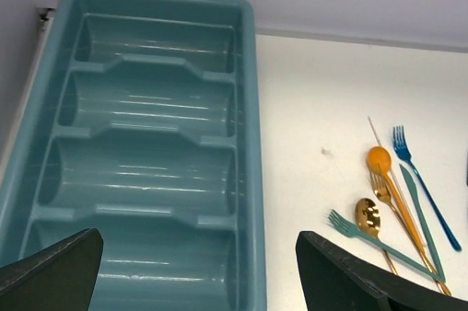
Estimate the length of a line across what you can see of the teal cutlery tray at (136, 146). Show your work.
Actual size ~ 29.5 cm
Opposite edges: (10, 156), (260, 165)
Size in pixels = sqrt((260 - 10)**2 + (165 - 156)**2) = 250 px
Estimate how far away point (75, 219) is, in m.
0.43
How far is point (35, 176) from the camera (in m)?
0.44
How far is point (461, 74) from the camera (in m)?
0.67
